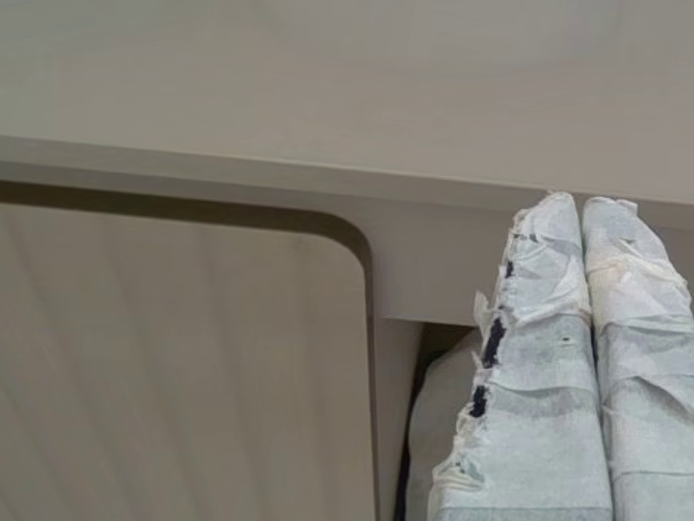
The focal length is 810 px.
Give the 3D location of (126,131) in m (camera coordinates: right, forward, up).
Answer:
(-0.092, 0.379, 0.056)

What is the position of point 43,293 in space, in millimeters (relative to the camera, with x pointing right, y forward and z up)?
(-148, 444, -17)

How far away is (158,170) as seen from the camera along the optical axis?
0.375m

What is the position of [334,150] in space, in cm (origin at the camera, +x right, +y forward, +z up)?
(-0.3, 36.4, 4.9)

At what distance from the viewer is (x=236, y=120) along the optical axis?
0.384 meters

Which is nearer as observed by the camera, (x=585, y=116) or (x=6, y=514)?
(x=585, y=116)

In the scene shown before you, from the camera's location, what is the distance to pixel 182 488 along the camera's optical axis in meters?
0.554

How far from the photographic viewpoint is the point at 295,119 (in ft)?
1.257

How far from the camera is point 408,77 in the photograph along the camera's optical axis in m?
0.411

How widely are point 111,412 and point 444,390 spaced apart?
364mm

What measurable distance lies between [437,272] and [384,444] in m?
0.170

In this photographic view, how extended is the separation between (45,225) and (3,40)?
4.03 inches

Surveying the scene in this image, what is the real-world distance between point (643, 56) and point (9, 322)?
14.50 inches

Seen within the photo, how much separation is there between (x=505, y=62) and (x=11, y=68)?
238mm

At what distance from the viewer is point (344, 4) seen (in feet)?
1.538

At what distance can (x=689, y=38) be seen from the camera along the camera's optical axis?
440 mm

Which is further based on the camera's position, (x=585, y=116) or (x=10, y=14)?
(x=10, y=14)

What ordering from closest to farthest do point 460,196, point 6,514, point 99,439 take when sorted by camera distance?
point 460,196
point 99,439
point 6,514

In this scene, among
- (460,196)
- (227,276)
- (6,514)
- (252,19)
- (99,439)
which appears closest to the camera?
(460,196)

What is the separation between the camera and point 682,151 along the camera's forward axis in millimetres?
359

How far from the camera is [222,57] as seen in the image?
1.400 feet
